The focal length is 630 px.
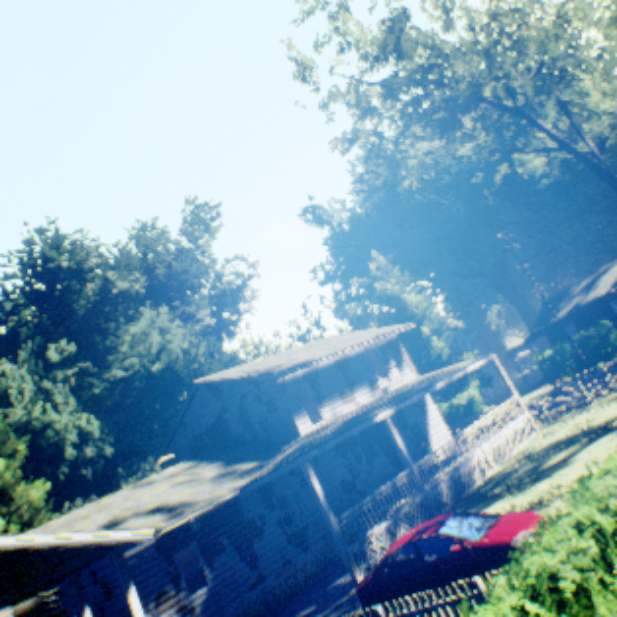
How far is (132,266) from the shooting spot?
176 feet

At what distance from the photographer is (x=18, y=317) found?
54.6 metres

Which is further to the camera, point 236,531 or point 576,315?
point 576,315

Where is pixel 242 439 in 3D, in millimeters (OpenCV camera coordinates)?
(-3297, 6238, 33496)

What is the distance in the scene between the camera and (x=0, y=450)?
126 ft

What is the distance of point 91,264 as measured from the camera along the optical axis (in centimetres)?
4823

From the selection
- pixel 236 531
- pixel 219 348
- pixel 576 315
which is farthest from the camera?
pixel 576 315

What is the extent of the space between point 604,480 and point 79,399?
42.7 m

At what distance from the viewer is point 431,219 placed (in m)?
74.2

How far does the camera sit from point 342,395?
33.4 meters

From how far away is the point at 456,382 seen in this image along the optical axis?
203 ft

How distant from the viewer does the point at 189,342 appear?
45620 mm

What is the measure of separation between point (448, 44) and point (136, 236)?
3832 cm

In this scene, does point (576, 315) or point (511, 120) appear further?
point (511, 120)

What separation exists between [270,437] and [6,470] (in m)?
15.7

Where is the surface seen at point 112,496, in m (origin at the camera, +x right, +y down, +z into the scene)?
(-8.35, 7.69, 28.98)

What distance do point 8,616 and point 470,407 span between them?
1847 inches

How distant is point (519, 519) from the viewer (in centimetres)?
1504

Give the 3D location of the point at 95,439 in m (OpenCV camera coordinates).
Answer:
(-13.86, 8.05, 43.44)

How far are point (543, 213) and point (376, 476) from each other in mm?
52028

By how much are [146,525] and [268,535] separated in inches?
214

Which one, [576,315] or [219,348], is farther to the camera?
[576,315]

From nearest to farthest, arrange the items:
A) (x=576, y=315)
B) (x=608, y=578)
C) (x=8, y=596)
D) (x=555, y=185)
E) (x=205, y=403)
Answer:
(x=608, y=578)
(x=8, y=596)
(x=205, y=403)
(x=576, y=315)
(x=555, y=185)
